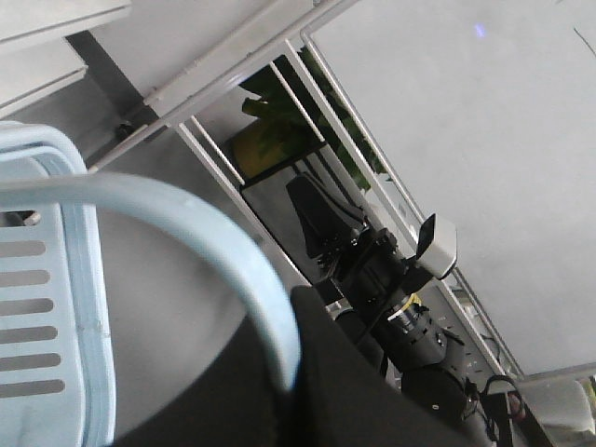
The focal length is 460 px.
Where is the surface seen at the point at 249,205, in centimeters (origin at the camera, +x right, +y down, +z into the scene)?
(-12.1, 0.5, 138.2)

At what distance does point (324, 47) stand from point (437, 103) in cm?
30.1

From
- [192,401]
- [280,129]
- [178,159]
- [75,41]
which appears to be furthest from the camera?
[280,129]

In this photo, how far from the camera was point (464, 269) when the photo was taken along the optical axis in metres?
1.399

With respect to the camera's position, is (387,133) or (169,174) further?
(169,174)

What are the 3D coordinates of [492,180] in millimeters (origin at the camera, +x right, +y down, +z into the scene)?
(526, -61, 1192)

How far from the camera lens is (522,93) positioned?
1.044m

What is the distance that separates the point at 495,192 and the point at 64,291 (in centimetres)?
115.8

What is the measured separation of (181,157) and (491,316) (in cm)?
122.8

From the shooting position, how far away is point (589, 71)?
98.4cm

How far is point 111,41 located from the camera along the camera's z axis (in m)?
1.585

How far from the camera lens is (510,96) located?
1.053 metres

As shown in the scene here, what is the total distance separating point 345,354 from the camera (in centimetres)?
8.4

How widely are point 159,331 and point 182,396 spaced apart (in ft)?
4.862

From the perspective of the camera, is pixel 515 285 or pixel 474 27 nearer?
pixel 474 27

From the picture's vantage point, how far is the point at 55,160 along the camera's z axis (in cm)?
25.7

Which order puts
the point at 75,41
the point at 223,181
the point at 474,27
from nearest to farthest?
the point at 474,27, the point at 223,181, the point at 75,41

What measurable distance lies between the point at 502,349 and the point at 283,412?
1.645 meters

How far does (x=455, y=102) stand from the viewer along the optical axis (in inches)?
42.90

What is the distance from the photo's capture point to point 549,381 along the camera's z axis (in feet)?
4.506

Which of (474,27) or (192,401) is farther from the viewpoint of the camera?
(474,27)

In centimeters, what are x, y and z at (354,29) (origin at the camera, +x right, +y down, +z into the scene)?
(14.8, -39.5, 104.0)

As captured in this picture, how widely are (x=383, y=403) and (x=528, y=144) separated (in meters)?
1.199
